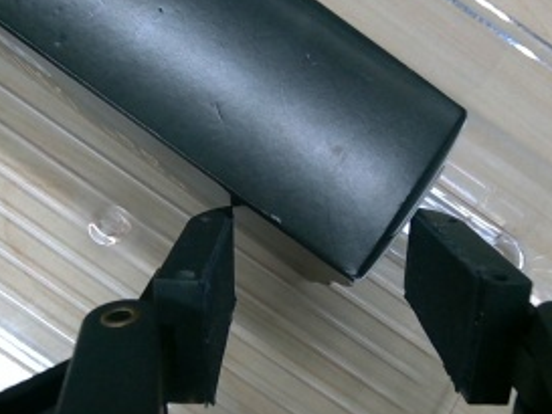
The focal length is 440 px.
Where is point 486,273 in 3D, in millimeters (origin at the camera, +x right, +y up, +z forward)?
(35, -11, 72)

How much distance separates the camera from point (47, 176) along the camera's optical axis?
0.146 metres

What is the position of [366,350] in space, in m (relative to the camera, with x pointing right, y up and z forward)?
(0.031, -0.049, 0.148)

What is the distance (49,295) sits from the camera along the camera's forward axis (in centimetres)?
14.1

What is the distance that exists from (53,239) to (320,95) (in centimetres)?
10.0

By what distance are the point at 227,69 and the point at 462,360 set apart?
0.075m

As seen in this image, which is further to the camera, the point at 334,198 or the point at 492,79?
the point at 492,79

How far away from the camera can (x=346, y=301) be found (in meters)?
0.150

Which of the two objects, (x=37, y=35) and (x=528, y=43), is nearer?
(x=37, y=35)

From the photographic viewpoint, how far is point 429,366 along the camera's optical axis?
0.149 metres

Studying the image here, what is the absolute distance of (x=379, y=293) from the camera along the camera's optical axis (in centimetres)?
15.1

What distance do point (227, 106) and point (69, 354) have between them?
9.6 centimetres

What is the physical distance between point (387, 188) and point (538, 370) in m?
0.046

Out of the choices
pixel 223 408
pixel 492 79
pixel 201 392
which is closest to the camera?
pixel 201 392

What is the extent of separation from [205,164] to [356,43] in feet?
0.143

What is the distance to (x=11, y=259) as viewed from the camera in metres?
0.141

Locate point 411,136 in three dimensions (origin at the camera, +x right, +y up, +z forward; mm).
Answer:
(30, 16, 98)

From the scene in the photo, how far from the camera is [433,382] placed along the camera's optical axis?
14.8 centimetres

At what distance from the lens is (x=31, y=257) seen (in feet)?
0.466

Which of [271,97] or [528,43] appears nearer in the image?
[271,97]

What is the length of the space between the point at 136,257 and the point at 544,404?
0.389 feet

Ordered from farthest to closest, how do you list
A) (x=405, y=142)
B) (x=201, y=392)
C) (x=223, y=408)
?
1. (x=223, y=408)
2. (x=405, y=142)
3. (x=201, y=392)

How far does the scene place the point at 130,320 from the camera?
6.7 cm
